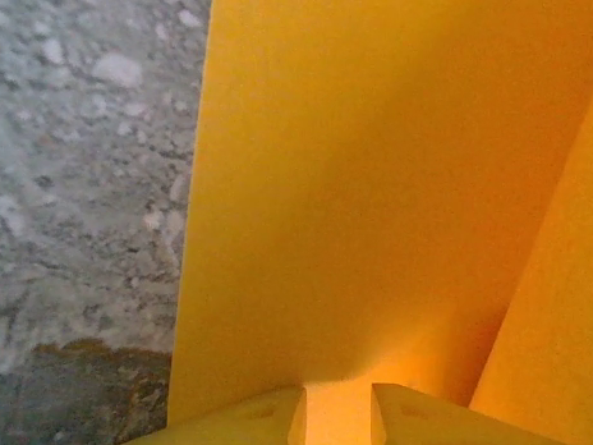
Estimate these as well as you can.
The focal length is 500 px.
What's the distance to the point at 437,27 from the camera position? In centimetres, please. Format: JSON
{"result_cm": 6.7}
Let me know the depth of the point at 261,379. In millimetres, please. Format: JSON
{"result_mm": 82}
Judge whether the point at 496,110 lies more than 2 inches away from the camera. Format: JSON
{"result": true}
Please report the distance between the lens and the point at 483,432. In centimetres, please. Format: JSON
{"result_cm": 6.8}
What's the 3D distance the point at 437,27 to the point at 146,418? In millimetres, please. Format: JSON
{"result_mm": 68}
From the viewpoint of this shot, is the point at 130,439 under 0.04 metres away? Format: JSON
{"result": false}
